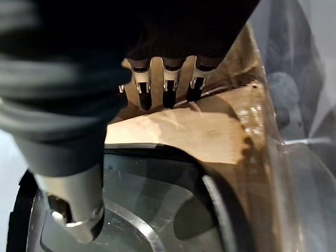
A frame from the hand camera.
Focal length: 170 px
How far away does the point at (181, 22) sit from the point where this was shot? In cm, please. approximately 6.2 cm
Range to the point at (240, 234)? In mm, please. approximately 103 mm
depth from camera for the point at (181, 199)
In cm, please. approximately 12.9 cm
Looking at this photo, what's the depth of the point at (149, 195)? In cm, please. approximately 14.3 cm
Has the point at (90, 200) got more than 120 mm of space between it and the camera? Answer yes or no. no
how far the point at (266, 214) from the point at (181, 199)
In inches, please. approximately 2.4 in
